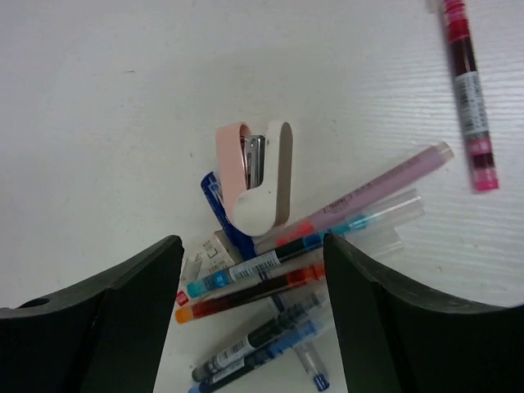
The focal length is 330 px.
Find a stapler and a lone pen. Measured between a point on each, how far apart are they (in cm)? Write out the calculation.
Stapler: at (258, 176), depth: about 17.7 cm
Lone pen: at (467, 94), depth: about 16.0 cm
Offset across the image: about 11.2 cm
Depth offset = 17.7 - 16.0 = 1.7 cm
Straight-line distance = sqrt(offset across the image^2 + depth offset^2) = sqrt(11.2^2 + 1.7^2) = 11.3 cm
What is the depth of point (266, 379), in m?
0.203
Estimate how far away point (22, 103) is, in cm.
27.2
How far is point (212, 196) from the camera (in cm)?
20.4
